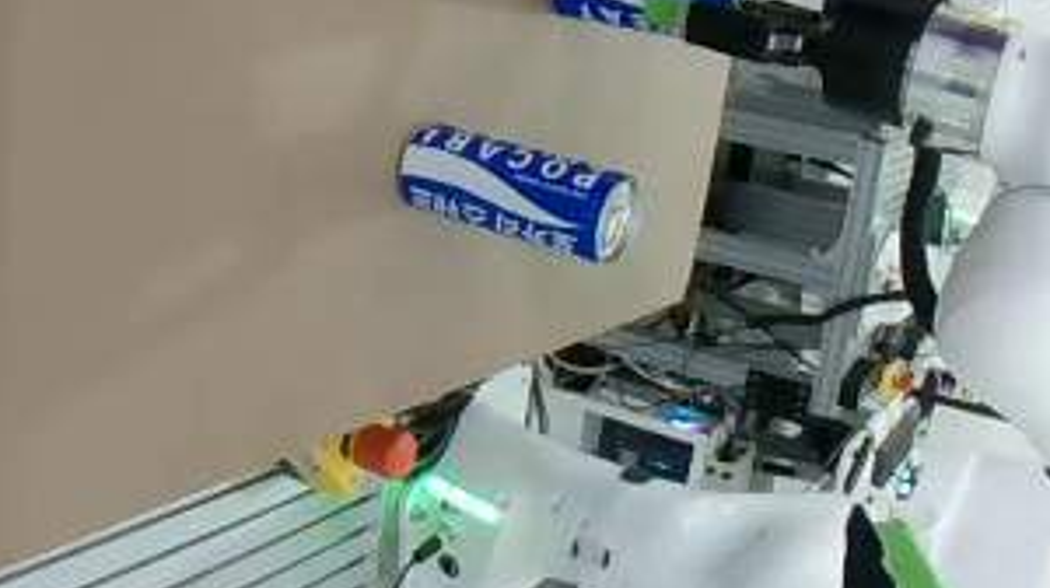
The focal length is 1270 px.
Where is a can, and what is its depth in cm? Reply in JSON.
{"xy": [544, 197], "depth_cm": 67.6}
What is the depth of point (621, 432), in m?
3.175
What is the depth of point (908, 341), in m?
2.921
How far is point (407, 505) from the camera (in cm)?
107.6
